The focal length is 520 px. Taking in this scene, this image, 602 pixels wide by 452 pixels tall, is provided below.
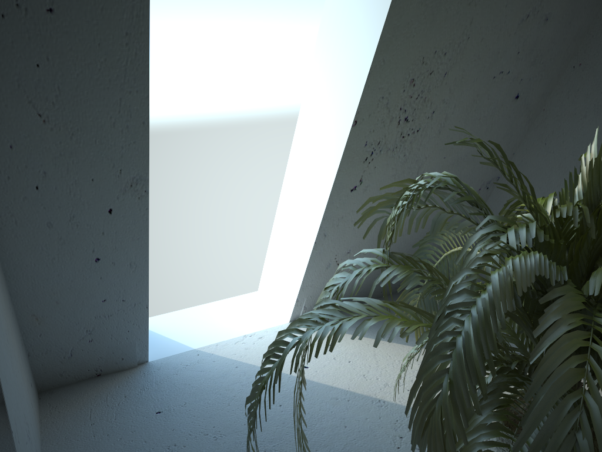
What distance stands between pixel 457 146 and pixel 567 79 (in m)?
0.48

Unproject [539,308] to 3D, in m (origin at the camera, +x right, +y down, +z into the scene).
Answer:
(0.45, 0.16, 0.99)

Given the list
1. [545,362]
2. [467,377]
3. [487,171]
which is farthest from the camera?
[487,171]

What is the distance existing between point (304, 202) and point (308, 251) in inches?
8.0

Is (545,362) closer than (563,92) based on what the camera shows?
Yes

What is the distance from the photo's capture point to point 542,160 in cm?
218

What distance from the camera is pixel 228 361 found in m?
2.13

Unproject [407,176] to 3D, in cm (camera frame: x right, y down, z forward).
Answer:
(42, -19, 207)

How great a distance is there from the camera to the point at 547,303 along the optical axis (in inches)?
38.0

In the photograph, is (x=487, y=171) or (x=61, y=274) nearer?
(x=61, y=274)

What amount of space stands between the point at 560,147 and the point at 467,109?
472mm

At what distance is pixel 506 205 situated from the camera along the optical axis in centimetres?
121

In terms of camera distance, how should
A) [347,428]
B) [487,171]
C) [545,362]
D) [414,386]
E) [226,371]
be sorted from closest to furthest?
[545,362], [414,386], [347,428], [226,371], [487,171]

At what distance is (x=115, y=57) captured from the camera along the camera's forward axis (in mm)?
1221

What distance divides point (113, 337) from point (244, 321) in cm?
69

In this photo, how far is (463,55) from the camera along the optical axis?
1.72m

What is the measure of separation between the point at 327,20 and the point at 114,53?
2.63ft

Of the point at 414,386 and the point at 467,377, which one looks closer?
the point at 414,386

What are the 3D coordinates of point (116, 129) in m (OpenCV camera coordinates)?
(-0.48, -0.25, 1.35)

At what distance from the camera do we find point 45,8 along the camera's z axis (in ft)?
3.55

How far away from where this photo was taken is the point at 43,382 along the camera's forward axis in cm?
198

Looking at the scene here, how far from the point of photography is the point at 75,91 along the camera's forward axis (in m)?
1.24

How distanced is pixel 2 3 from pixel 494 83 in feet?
5.09
